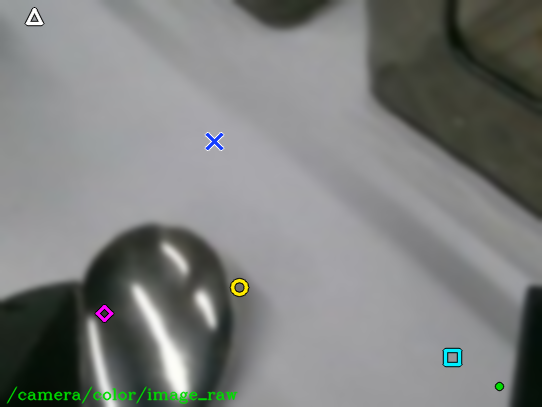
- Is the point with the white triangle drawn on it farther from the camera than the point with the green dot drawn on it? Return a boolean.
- True
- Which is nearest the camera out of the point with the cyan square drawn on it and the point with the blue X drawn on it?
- The point with the cyan square drawn on it.
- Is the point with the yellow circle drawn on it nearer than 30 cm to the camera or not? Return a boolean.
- True
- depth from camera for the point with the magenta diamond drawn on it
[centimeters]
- 16.7 cm.
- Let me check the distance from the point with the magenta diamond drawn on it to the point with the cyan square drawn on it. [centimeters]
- 7.4 cm.
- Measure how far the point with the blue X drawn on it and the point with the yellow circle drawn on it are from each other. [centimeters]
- 5.2 cm.
